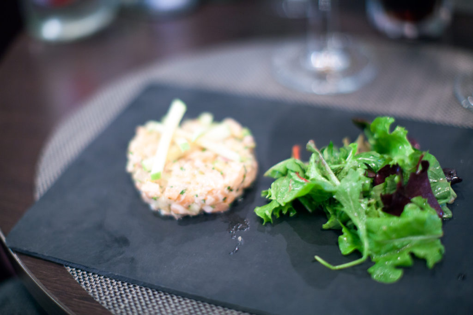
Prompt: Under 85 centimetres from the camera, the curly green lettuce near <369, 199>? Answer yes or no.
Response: yes

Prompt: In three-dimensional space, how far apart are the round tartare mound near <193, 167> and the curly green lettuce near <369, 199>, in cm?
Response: Straight line: 10.7 centimetres.

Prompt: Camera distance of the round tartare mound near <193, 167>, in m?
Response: Roughly 0.383 metres.

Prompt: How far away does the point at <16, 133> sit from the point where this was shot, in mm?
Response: Close to 479 millimetres.

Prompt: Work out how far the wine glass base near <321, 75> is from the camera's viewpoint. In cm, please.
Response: 51.6 centimetres or so.

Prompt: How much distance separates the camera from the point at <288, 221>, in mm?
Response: The point at <288, 221> sits about 361 millimetres away.

